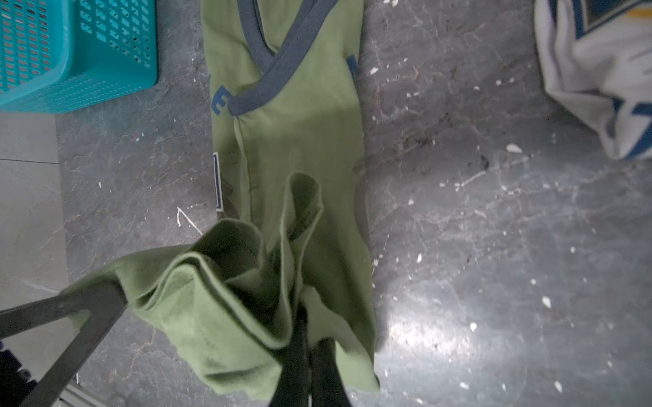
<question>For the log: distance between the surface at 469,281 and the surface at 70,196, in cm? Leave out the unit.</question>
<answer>61.7</answer>
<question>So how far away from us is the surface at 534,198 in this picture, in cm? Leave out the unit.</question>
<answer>16.1</answer>
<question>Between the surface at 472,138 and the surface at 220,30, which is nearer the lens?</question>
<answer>surface at 472,138</answer>
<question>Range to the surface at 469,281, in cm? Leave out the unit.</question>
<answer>17.9</answer>
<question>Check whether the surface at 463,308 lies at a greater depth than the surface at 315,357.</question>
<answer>Yes.</answer>
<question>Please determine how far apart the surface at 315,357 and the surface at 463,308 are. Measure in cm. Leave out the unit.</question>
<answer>16.5</answer>
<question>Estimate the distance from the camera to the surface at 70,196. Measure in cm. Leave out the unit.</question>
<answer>41.6</answer>
